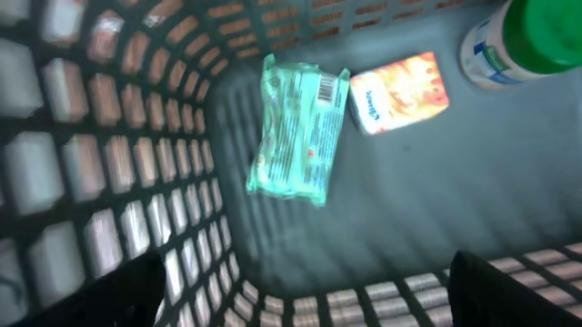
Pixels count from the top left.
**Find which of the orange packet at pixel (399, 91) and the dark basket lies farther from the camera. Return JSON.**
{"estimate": "orange packet"}

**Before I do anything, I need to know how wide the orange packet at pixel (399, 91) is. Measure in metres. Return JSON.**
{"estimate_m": 0.056}

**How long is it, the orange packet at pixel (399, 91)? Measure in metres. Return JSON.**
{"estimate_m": 0.079}

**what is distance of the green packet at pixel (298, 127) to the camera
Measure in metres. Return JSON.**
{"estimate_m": 0.261}

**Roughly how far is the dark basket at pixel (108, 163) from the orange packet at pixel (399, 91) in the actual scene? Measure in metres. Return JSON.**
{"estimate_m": 0.224}

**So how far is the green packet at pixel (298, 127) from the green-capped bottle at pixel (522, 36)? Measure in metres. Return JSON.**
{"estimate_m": 0.173}

